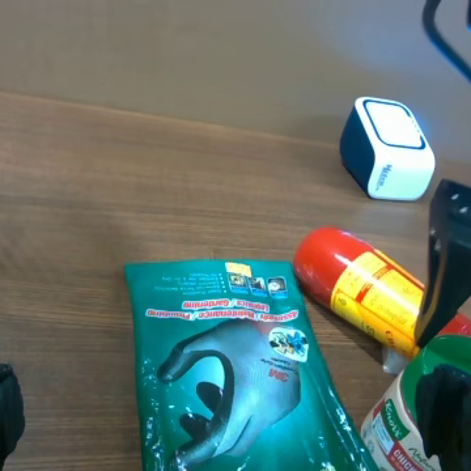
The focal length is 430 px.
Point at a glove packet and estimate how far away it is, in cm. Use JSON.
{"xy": [241, 411], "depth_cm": 24.5}
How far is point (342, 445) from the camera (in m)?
0.241
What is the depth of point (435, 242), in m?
0.230
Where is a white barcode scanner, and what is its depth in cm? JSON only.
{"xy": [386, 151], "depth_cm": 50.6}
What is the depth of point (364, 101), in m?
0.553
